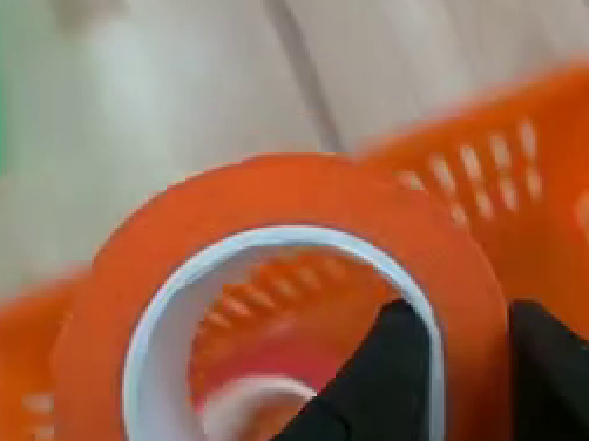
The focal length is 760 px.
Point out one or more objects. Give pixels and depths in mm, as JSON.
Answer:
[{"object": "red-orange tape roll", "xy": [275, 341], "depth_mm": 211}]

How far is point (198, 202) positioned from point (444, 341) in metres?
0.037

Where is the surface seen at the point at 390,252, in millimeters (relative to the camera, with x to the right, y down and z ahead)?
(13, 4, 97)

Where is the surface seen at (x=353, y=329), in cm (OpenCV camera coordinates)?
(1.7, 3.0, 20.9)

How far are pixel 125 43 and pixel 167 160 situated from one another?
0.045 metres

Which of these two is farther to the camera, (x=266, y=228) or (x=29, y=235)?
(x=29, y=235)

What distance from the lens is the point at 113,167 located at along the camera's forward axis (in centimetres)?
24.4

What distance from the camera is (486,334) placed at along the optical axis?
95mm

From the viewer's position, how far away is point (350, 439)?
0.067 metres

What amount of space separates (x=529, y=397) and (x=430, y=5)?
165mm

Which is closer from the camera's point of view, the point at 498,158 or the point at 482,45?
the point at 498,158

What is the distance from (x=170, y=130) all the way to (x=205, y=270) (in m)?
0.146

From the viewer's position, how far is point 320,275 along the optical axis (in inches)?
8.06

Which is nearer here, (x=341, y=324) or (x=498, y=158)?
(x=498, y=158)

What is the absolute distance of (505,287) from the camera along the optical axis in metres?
0.196

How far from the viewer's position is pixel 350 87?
0.227 m

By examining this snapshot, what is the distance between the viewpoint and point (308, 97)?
0.230 m

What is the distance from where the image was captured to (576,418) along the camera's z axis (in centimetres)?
7.1
